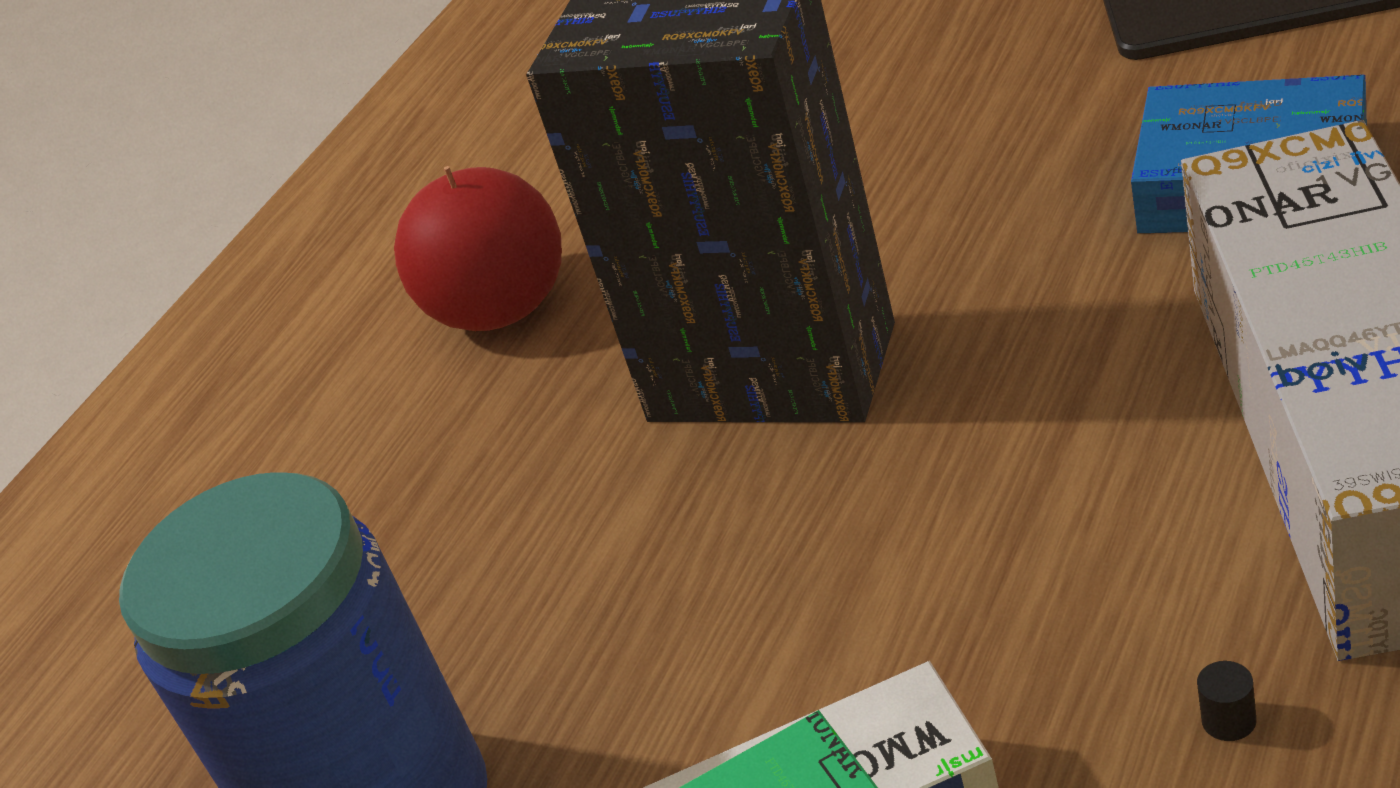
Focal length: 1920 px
- lens-to-jar located at (291,645) distance: 0.56 meters.
- lens-to-box located at (1314,352) distance: 0.63 meters.
- lens-to-point (787,419) distance: 0.77 meters.
